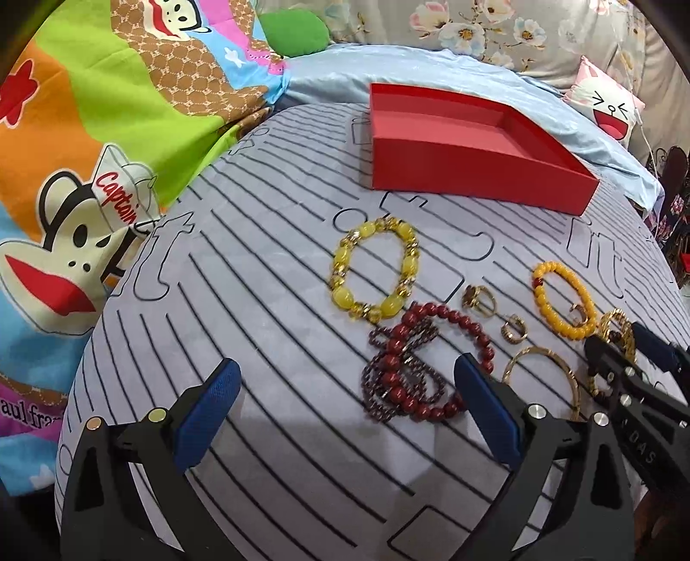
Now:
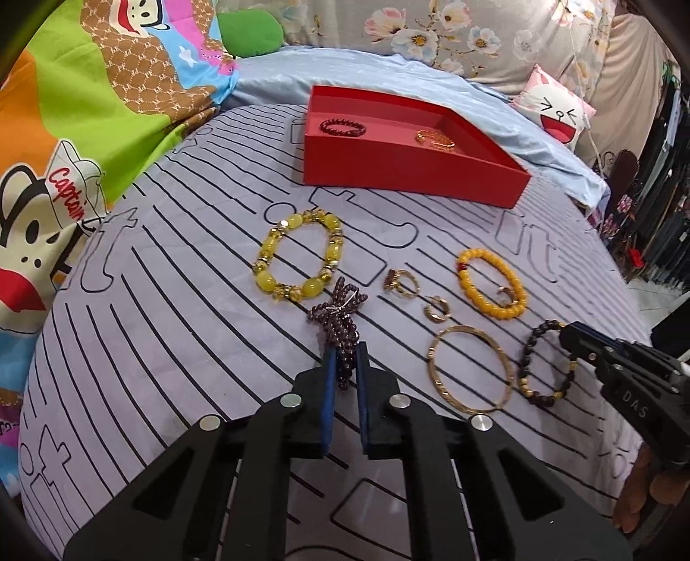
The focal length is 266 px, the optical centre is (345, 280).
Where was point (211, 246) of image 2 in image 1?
[277, 255]
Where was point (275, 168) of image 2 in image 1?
[341, 171]
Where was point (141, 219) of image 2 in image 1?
[199, 224]
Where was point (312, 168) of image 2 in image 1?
[381, 171]
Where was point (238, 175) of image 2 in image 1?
[302, 178]
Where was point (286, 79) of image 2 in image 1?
[340, 77]
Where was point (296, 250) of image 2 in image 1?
[370, 262]
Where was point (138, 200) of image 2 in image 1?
[195, 204]
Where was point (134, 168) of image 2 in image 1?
[188, 171]
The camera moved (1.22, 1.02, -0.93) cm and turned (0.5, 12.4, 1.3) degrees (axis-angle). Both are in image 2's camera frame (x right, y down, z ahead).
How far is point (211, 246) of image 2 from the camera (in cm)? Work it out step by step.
Match in image 1: (277, 255)
Lens distortion: too large to triangulate
Estimated depth: about 17.1 cm
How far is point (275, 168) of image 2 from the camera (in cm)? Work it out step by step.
Match in image 1: (341, 171)
Lens distortion: too large to triangulate
Estimated depth: about 24.2 cm
